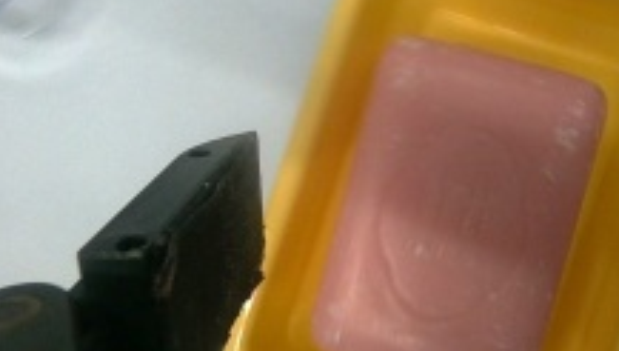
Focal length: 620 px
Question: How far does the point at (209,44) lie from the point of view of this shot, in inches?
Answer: about 7.6 inches

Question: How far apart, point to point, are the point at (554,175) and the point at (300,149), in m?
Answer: about 0.059 meters

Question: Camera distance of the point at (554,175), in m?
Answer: about 0.126 meters

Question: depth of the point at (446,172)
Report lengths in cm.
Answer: about 13.2 centimeters

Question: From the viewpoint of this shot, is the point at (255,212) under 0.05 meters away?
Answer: no

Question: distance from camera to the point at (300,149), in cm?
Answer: about 15.0 centimeters

